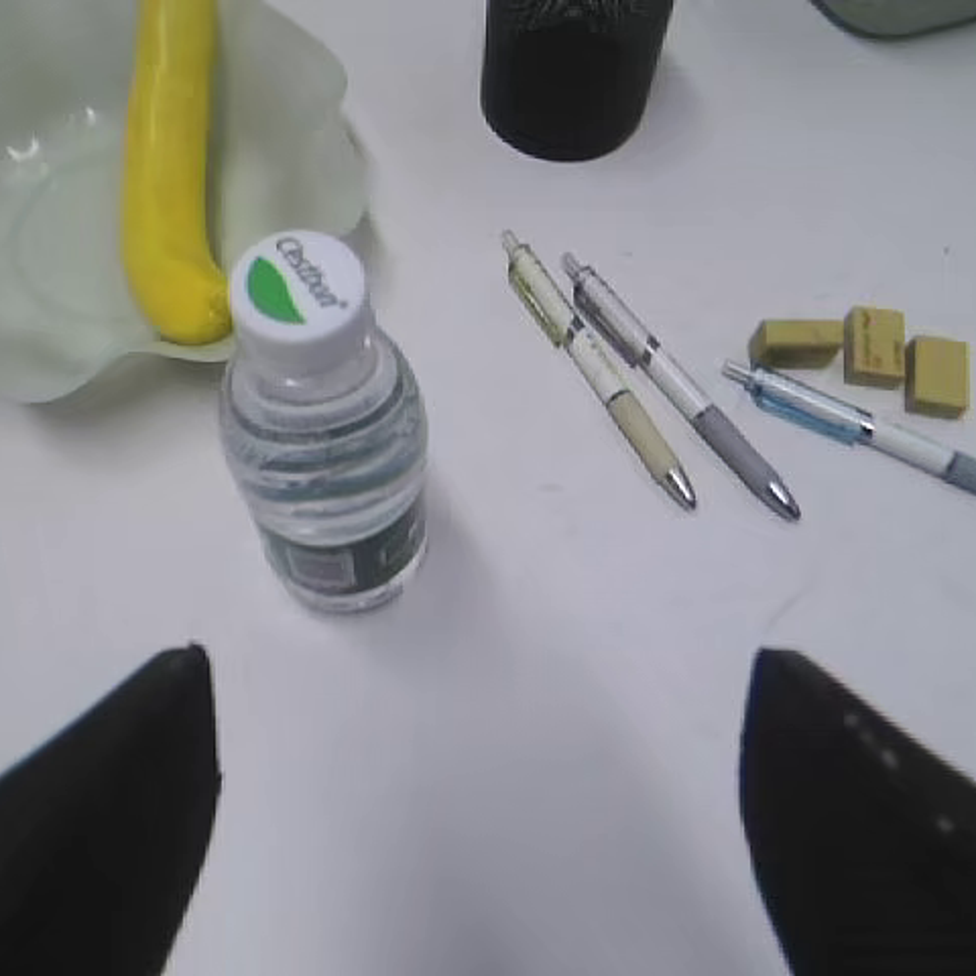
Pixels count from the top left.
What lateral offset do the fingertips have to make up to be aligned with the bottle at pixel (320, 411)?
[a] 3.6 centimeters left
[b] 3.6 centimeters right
[a]
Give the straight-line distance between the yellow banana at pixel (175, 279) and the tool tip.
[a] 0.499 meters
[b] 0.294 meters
[b]
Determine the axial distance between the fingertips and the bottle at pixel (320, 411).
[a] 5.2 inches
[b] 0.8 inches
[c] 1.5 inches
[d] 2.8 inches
[a]
